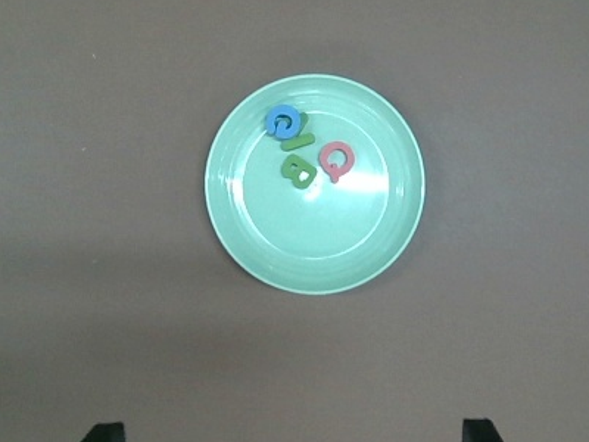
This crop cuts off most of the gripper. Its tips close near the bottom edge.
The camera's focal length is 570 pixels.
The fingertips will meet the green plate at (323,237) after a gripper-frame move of 0 inches to the right, 0 inches up and 15 inches forward.
